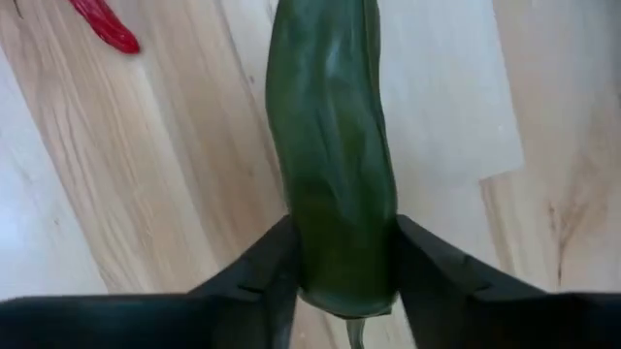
**Question:** Find the left/right offset of the red chili relative to the tips of the gripper.
**Answer:** Estimate: 8 cm left.

**Question:** Robot, how far are your fingertips from the dark green pepper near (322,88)?
**Answer:** 5 cm in a straight line.

**Question:** Determine if the end effector, advanced 5 cm along its pointing direction, would still be short of the red chili. Return a boolean.
**Answer:** false

**Question:** Vertically, in the gripper's view, how far is the red chili from the jaws' center line?
**Answer:** Just 7 cm up.

